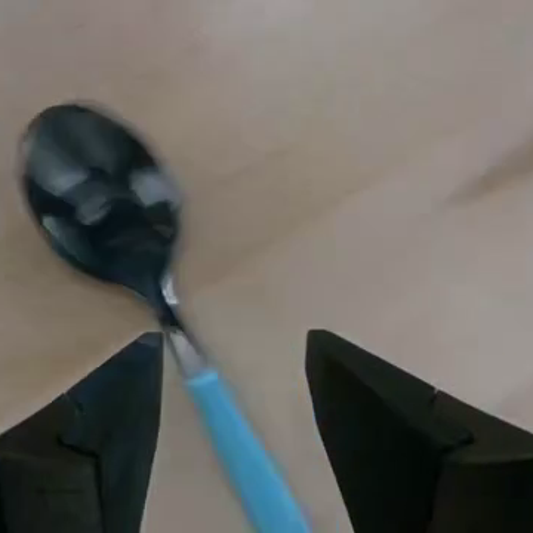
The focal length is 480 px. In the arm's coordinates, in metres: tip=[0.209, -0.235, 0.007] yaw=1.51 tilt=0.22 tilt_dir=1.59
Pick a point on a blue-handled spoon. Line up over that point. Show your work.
Blue-handled spoon: at (165, 319)
Going straight down, the gripper lands at: (213, 310)
Offset right in the picture ~ -0.013 m
Offset up in the picture ~ 0.000 m
Picture right, in the arm's axes = (cos(yaw), sin(yaw)) = (cos(1.51), sin(1.51)) = (0.061, 0.998)
Picture up, in the arm's axes = (-sin(yaw), cos(yaw)) = (-0.998, 0.061)
Move = offset right * picture right + offset up * picture up = -0.013 * (0.061, 0.998) + 0.000 * (-0.998, 0.061) = (-0.001, -0.013) m
Target = tip + move = (0.209, -0.235) + (-0.001, -0.013) = (0.208, -0.248) m
Length of the move = sqrt((-0.001)**2 + (-0.013)**2) = 0.013 m
Lined up to begin with (within 0.02 m)? 0.013 < 0.02, so yes
